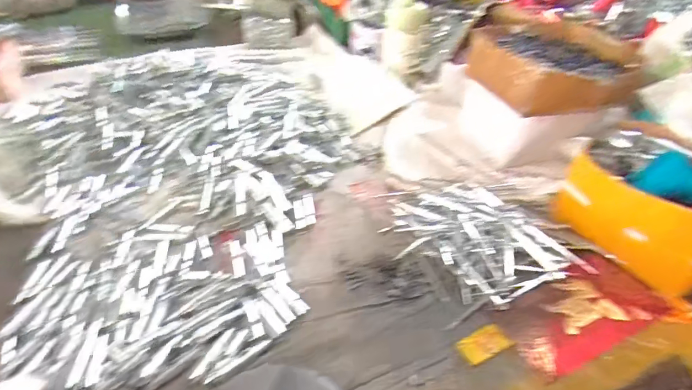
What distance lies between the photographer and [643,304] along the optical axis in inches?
15.93

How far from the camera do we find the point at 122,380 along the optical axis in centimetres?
33.5

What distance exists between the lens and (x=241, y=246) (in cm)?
45.1

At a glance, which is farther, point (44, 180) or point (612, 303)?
point (44, 180)

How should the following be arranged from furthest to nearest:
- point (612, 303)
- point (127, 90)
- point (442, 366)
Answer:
point (127, 90), point (612, 303), point (442, 366)

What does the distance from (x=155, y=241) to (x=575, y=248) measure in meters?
0.46

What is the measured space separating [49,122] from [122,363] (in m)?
0.42

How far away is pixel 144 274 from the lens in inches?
16.89

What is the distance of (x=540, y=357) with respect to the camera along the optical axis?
14.38 inches

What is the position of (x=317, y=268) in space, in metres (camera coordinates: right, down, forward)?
(-0.030, 0.078, 0.447)

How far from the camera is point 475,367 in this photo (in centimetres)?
36.0

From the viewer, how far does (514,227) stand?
1.542ft

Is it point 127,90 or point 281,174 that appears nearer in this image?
point 281,174

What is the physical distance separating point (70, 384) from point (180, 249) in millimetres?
161

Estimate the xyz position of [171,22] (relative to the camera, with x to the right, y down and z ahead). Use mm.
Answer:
(-377, -372, 916)

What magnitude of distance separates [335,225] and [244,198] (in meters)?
0.11

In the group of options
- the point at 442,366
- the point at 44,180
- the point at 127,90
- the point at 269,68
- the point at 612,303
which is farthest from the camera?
the point at 269,68

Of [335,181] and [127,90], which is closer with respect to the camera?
[335,181]

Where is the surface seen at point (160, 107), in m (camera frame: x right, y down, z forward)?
(-0.282, -0.133, 0.643)

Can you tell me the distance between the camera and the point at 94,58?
2.731 ft

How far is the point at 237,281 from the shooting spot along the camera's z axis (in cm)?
41.7

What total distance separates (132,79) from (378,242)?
0.49 meters

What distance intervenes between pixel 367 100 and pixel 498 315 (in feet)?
1.43
